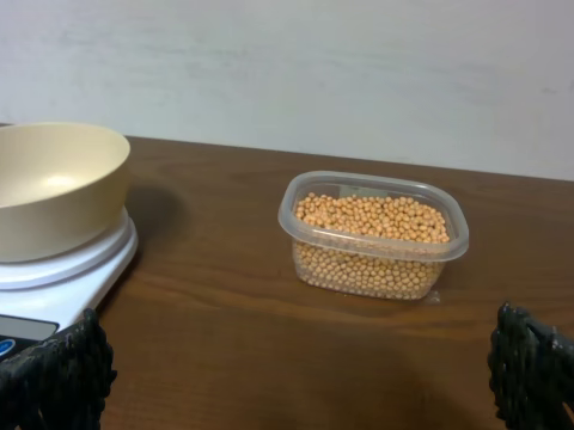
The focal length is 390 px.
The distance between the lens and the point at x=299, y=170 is 56.6 cm.
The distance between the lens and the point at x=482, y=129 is 57.3 cm.
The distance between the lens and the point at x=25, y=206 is 25.8 cm.
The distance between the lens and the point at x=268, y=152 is 61.7 cm.
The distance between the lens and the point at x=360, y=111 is 57.8 cm.
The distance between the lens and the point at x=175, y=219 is 44.7 cm.
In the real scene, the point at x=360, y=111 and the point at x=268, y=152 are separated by 15.5 cm, point to point.
